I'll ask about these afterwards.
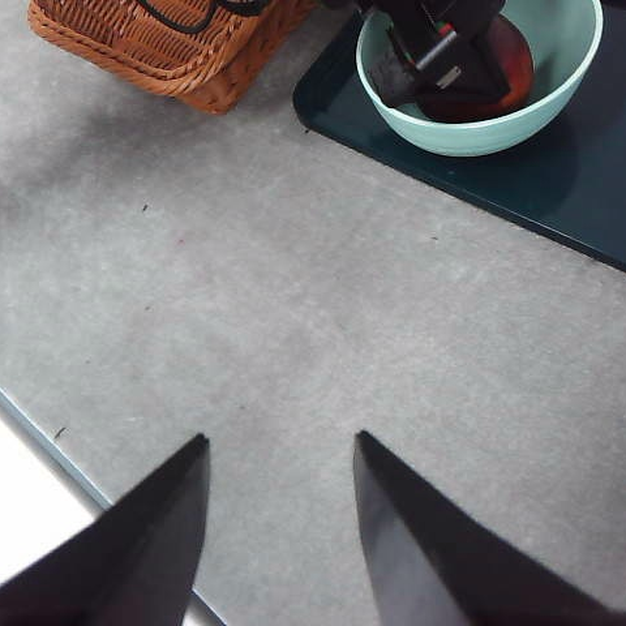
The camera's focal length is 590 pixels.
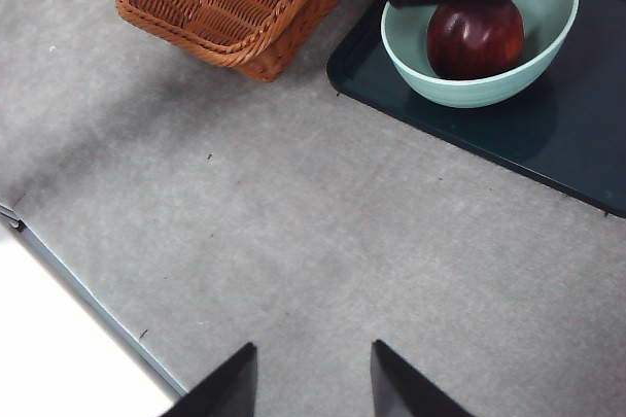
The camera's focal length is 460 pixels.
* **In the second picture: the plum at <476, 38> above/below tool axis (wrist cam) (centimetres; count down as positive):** -8.8
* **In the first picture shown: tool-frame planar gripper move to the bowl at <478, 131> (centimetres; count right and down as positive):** +9.5, -5.0
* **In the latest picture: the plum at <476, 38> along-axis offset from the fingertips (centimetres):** 21.9
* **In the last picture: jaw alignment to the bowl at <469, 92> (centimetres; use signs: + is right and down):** +9.5, -5.7
